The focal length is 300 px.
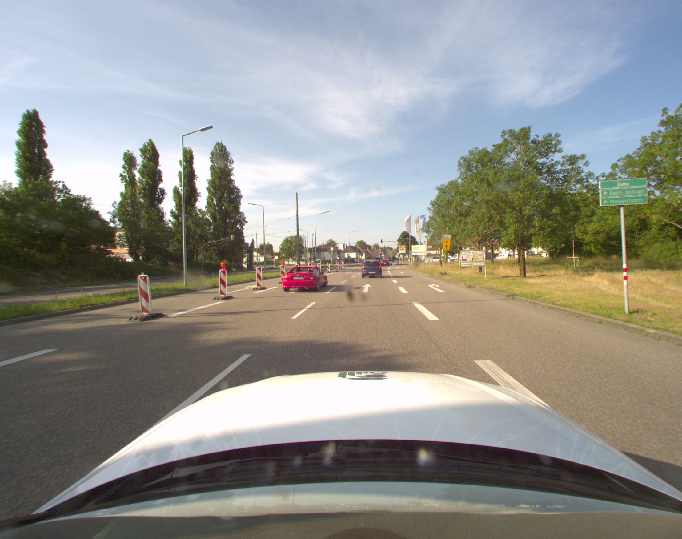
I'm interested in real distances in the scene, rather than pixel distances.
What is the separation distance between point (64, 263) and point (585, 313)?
4099 centimetres

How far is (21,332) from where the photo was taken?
7212mm

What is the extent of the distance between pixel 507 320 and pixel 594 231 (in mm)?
43474

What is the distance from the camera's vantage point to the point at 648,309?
23.6 ft

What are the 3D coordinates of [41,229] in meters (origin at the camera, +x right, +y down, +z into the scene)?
(-27.32, -3.69, 29.01)

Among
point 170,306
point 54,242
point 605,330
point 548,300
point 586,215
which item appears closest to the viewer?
point 605,330

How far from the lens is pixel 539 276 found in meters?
19.1

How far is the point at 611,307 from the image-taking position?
7.79m

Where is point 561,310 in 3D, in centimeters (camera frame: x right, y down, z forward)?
(625, 113, 813)

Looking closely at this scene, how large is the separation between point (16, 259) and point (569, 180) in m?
44.1

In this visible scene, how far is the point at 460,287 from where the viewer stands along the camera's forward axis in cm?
1524

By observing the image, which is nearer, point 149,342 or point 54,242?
point 149,342

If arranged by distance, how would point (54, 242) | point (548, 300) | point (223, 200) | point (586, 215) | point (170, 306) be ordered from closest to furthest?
point (548, 300)
point (170, 306)
point (586, 215)
point (54, 242)
point (223, 200)

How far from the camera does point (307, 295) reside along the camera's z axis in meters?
13.4

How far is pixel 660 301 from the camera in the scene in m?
8.50

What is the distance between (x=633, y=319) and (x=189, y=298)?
14378 mm

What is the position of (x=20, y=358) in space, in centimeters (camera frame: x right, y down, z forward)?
(-518, 142, 524)

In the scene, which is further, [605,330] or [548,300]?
[548,300]

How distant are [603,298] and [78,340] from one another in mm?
14227

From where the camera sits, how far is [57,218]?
98.3ft

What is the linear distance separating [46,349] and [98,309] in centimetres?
533

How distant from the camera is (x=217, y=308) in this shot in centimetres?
1022
